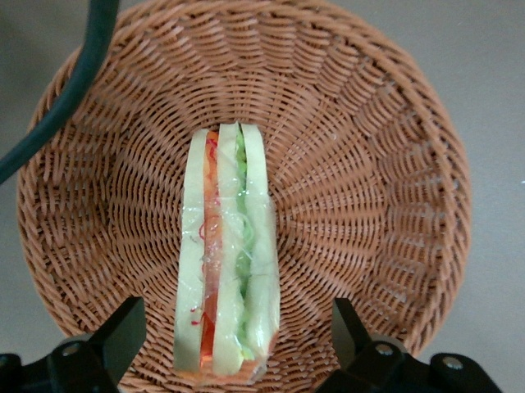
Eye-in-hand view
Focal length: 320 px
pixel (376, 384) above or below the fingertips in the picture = Below
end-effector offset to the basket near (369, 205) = Right: 90mm, then up: 36mm, then forward: 78mm
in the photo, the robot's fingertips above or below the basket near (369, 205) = Below
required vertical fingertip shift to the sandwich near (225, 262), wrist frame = Up: 21mm
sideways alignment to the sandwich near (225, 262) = Left: 7mm
